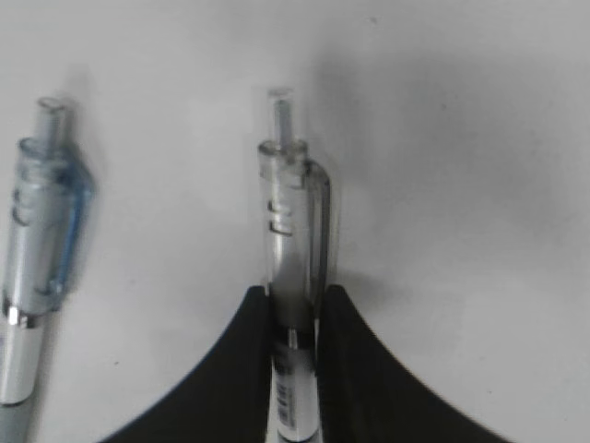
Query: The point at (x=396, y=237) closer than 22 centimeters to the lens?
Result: Yep.
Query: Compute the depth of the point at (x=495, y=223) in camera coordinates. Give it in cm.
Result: 11.2
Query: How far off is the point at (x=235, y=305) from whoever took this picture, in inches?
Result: 5.0
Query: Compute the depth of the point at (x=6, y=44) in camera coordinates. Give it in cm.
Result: 10.1
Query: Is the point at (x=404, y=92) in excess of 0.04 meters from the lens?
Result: Yep.
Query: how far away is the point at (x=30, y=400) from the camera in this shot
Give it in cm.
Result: 14.2
